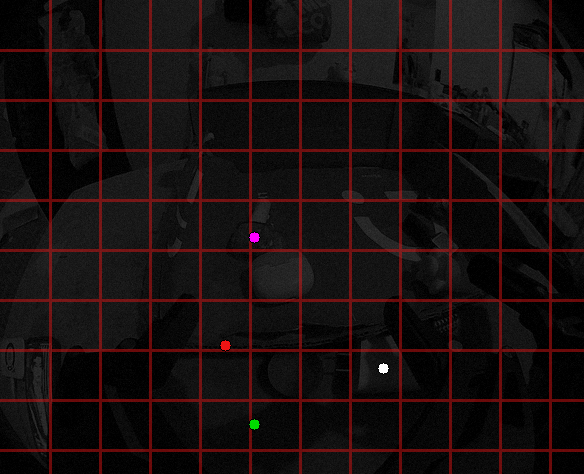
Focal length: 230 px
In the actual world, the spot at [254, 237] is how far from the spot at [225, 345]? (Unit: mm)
roughly 109 mm
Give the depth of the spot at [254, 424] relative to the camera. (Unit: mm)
Approximately 113 mm.
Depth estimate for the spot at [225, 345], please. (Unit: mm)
Somewhere near 120 mm.
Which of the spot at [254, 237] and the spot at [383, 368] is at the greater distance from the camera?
The spot at [254, 237] is deeper.
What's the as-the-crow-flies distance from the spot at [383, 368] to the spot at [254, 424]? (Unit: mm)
It's about 97 mm.
